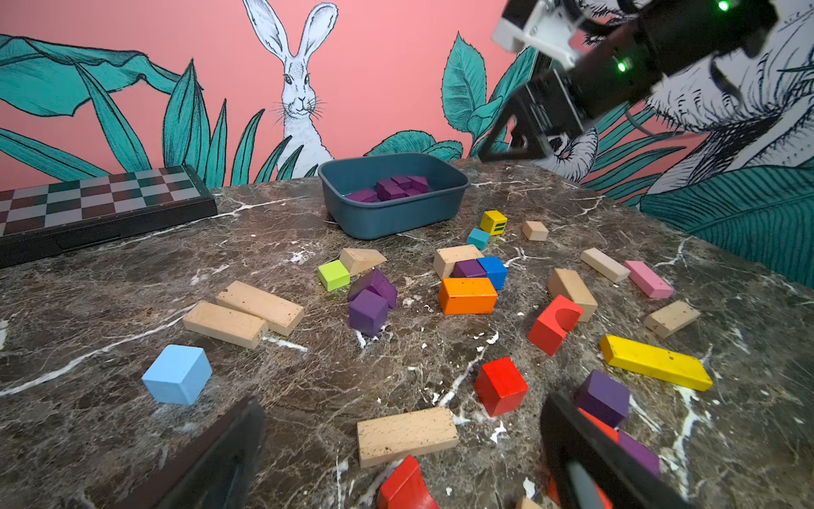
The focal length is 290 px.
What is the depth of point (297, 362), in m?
0.263
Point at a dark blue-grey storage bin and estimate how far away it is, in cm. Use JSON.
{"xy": [369, 221], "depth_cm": 41.1}
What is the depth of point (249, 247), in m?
0.385
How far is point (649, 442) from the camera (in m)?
0.240
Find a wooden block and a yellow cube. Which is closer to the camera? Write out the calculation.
Wooden block: pixel (422, 432), depth ≈ 21.5 cm
Yellow cube: pixel (493, 223), depth ≈ 46.2 cm
Comparison: 21.5 < 46.2
Answer: wooden block
